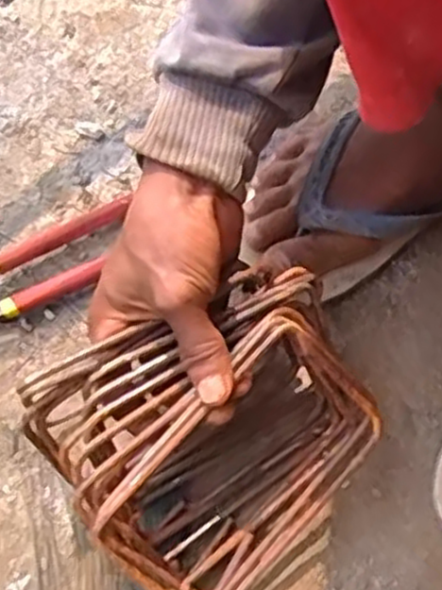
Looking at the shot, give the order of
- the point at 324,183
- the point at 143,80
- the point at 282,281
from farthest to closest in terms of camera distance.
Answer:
the point at 143,80, the point at 324,183, the point at 282,281

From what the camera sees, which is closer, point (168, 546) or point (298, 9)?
point (298, 9)

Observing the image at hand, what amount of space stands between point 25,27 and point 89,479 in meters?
0.39

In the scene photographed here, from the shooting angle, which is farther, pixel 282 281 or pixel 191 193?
pixel 282 281

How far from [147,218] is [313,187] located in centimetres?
15.5

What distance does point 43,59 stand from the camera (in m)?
0.59

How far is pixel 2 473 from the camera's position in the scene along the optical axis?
46.9 cm

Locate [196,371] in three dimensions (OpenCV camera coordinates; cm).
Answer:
(-1.2, 3.8, 38.7)

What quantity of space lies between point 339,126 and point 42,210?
0.724 ft

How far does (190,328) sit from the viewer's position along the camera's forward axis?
38.1cm

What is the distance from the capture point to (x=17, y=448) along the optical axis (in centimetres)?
47.4

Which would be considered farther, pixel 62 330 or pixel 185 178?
pixel 62 330

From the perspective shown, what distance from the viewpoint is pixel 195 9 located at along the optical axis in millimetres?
382

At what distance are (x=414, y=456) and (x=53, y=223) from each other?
292 millimetres

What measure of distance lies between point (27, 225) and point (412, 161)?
0.27m

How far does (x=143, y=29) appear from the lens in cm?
59.7

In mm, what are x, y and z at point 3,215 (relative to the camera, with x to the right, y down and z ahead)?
(-157, -58, 546)

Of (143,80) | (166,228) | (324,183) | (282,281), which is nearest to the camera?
(166,228)

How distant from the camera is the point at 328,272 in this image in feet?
1.66

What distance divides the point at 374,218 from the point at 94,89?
245 millimetres

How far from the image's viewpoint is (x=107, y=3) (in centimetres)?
60.9

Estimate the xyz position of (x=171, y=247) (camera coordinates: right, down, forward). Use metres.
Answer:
(-0.025, -0.024, 0.375)

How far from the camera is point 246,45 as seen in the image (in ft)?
1.25
